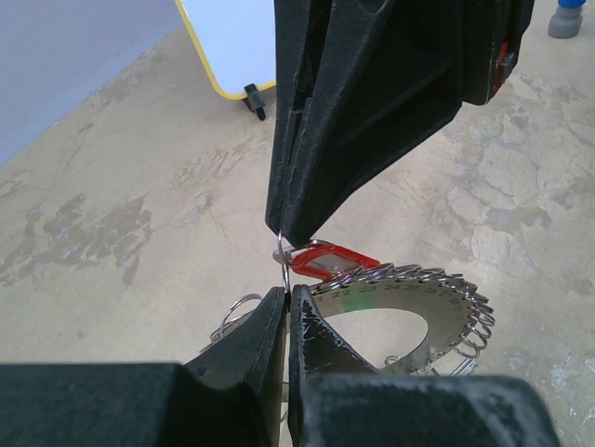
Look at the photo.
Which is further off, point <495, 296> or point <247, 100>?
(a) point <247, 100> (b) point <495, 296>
(a)
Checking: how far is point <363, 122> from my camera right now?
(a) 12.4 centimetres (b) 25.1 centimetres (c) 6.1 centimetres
(a)
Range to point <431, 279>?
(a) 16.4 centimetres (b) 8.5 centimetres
(a)
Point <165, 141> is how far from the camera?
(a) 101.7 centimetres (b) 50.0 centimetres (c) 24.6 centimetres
(b)
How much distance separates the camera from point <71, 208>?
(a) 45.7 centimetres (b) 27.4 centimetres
(a)
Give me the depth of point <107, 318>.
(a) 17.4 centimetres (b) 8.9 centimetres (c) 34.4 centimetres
(c)
